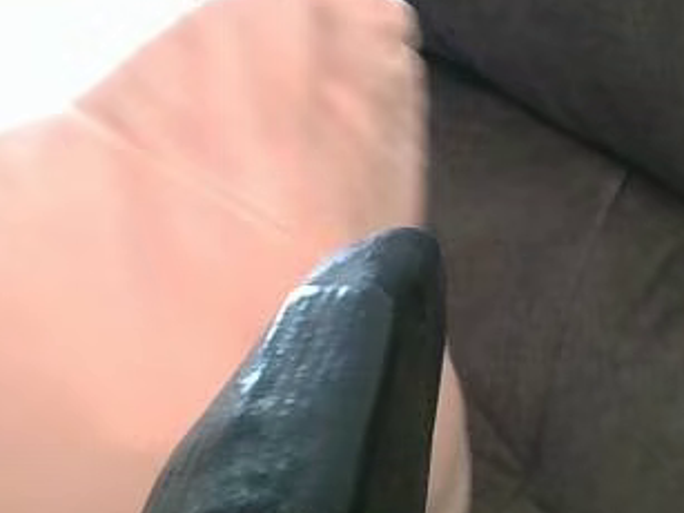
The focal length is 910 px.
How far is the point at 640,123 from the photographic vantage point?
46.9 cm

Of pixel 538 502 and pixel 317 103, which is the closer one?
pixel 317 103

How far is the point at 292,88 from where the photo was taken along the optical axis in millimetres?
283

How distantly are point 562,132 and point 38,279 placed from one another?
34.9 centimetres

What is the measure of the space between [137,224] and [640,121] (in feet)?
1.015

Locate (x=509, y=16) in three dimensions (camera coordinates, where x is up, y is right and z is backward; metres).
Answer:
(0.138, 0.097, -0.509)

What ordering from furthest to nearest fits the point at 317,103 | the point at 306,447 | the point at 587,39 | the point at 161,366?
the point at 587,39
the point at 317,103
the point at 161,366
the point at 306,447

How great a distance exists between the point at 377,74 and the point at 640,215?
0.815 feet

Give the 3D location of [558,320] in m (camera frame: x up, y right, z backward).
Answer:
(-0.035, 0.120, -0.489)

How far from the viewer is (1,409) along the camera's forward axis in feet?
0.719

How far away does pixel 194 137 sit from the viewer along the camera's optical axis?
0.274 meters

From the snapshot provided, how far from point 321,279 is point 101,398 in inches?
6.38

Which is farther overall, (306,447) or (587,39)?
(587,39)

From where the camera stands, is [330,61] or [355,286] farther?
[330,61]

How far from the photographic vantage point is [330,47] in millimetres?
290

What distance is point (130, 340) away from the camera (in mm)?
238

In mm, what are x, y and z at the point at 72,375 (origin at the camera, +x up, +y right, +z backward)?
(-28, -62, -228)

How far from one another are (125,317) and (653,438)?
12.44 inches

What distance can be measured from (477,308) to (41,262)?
312 mm

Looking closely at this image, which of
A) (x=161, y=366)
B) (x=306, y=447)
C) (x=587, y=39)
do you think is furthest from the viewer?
(x=587, y=39)

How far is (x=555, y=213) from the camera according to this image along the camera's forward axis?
0.502 m

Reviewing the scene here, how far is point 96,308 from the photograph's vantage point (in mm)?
239

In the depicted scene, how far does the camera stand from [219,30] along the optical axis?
286 millimetres
